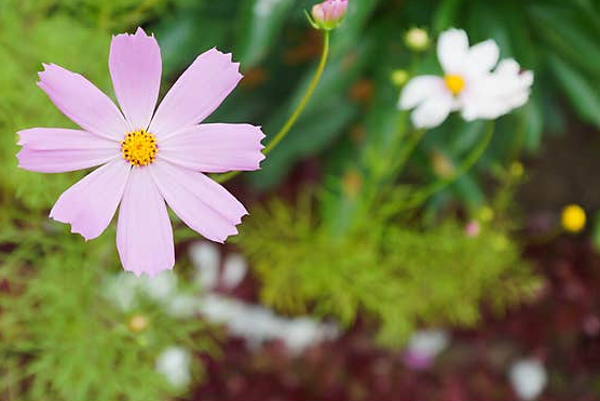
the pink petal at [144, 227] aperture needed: 0.017 m
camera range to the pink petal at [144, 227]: 0.409 m
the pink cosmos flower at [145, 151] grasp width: 0.076 m
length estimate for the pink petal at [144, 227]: 0.034 m
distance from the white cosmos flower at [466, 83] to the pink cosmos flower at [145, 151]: 0.141 m
